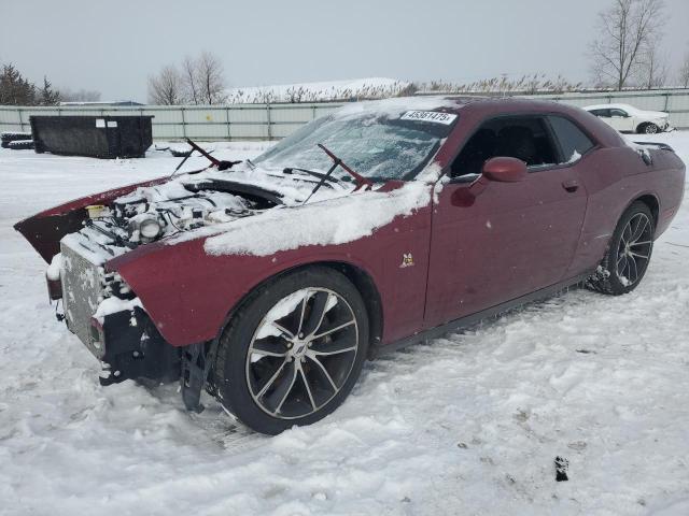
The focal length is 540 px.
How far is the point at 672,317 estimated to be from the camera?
3758 mm

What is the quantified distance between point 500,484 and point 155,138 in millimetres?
27735

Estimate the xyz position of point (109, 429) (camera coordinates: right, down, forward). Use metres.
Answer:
(-1.09, 0.79, 2.49)

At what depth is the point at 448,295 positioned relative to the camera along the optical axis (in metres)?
2.91

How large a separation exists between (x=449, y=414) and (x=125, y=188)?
99.9 inches

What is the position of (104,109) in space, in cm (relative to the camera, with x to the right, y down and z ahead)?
(-1319, -821, 2970)

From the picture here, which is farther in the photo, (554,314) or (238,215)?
(554,314)

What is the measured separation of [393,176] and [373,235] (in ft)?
1.61

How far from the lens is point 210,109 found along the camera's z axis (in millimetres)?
25859

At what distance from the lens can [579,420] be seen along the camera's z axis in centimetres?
255

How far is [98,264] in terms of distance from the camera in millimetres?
2334

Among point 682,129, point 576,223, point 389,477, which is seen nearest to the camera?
point 389,477

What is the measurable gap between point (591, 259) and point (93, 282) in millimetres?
3252

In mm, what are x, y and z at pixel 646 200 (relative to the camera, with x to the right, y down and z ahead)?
(2406, -459, 4297)

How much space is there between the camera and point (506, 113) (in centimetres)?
334

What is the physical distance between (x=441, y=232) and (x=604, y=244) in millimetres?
1812

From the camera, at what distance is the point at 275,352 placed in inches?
93.6

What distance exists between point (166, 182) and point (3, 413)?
174 cm

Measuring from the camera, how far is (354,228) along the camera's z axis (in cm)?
249

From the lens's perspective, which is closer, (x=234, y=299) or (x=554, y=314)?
(x=234, y=299)

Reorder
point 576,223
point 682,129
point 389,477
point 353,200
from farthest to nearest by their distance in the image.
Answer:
point 682,129, point 576,223, point 353,200, point 389,477

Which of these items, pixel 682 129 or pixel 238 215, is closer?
pixel 238 215

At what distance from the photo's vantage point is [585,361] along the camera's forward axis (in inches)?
123
